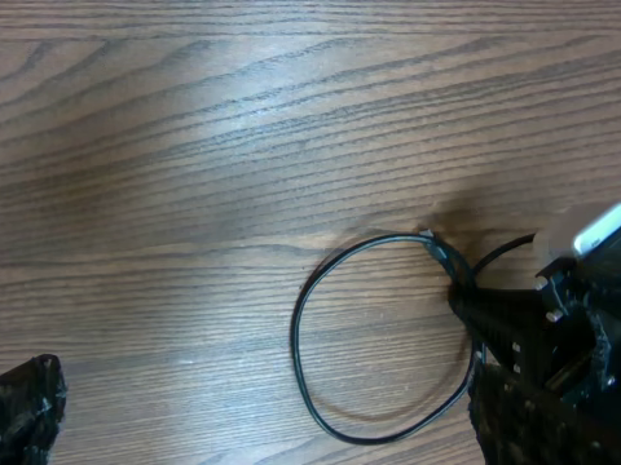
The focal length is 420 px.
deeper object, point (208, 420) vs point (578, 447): point (208, 420)
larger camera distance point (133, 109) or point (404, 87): point (404, 87)
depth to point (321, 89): 26.0 centimetres
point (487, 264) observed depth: 32.6 centimetres
